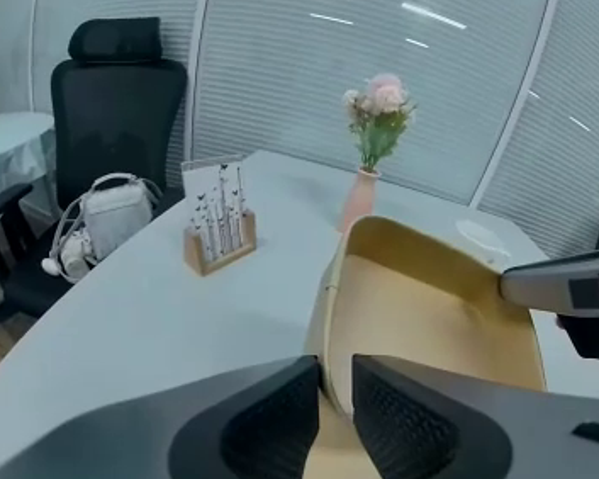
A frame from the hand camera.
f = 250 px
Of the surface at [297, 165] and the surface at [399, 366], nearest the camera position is the surface at [399, 366].
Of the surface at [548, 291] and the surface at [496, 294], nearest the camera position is the surface at [548, 291].
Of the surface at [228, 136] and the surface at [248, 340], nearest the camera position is the surface at [248, 340].
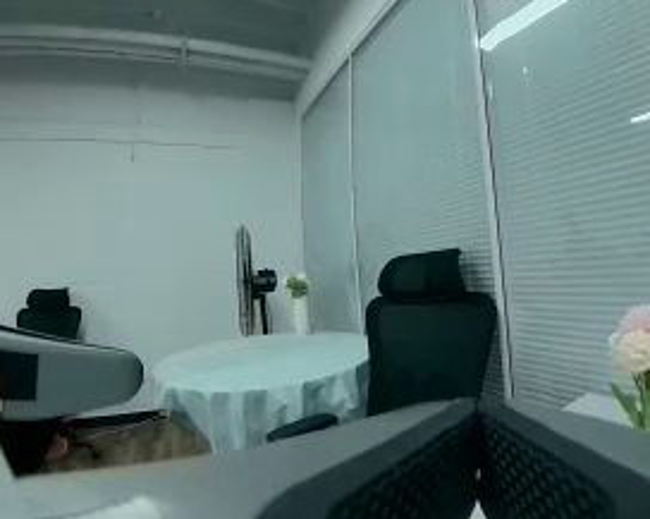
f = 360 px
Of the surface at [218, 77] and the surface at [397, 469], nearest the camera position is the surface at [397, 469].
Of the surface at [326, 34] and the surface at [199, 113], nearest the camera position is the surface at [326, 34].
